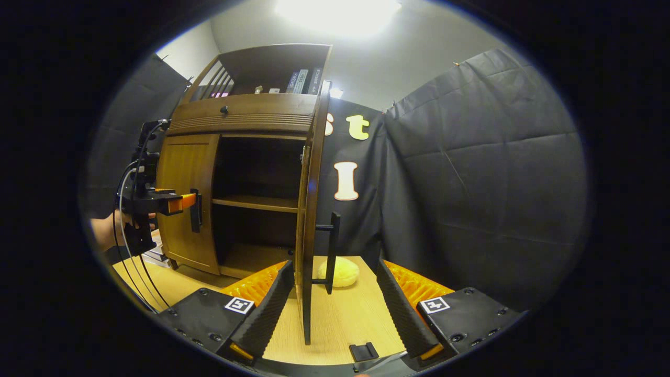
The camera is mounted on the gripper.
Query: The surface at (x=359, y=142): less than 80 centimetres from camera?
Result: nope
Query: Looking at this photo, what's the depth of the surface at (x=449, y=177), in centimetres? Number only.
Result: 62.9
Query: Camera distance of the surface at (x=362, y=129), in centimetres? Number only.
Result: 129.6
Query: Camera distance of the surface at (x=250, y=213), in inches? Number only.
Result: 31.9
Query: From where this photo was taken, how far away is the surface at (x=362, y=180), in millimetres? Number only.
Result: 1242
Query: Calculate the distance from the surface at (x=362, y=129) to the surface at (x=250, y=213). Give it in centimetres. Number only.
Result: 110.2
